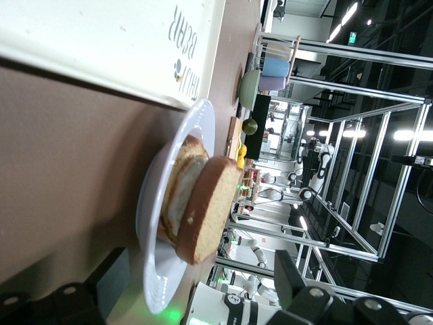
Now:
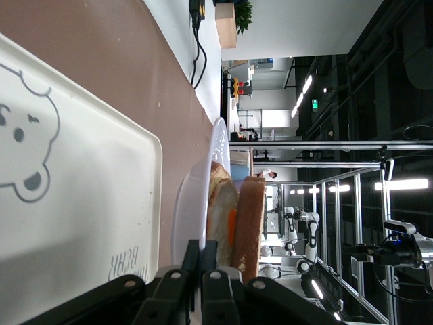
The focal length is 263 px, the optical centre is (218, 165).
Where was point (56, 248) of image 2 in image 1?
out of view
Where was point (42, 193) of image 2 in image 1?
out of view
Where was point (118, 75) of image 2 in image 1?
out of view
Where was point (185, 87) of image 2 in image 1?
out of view
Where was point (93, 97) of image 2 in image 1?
out of view
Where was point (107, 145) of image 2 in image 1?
out of view
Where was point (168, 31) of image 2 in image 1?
out of view
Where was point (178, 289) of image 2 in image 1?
on the gripper
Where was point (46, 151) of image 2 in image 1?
out of view
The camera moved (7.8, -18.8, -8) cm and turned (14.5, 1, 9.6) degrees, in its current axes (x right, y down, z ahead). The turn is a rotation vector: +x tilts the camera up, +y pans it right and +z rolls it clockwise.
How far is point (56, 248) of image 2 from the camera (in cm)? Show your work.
In image 1: out of view, so can't triangulate
Depth by eye ≈ 23.7 cm
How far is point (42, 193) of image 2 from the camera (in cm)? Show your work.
In image 1: out of view, so can't triangulate
Depth by eye ≈ 22.2 cm
